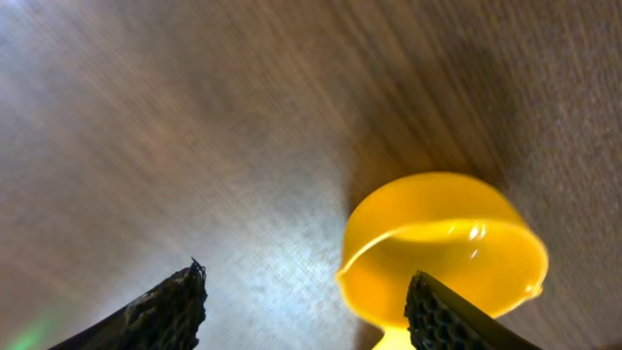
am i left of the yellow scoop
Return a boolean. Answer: True
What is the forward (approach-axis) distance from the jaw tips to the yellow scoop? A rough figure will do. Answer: 4 cm or so.
